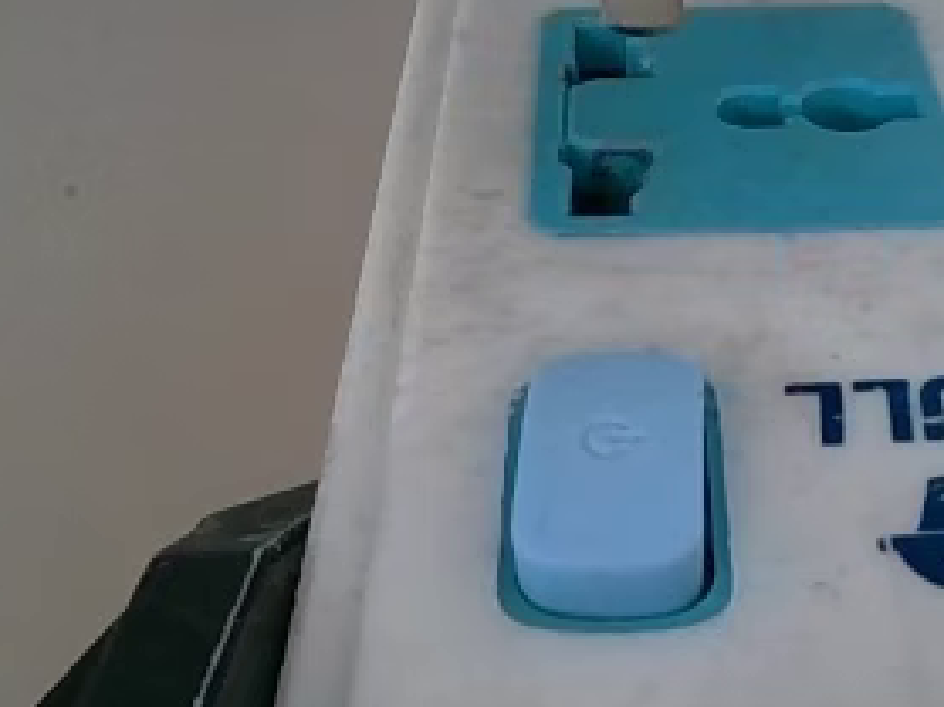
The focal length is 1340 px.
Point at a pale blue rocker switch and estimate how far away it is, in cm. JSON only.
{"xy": [603, 485], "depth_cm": 7.4}
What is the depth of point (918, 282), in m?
0.091
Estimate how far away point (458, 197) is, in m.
0.099
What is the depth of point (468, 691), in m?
0.068
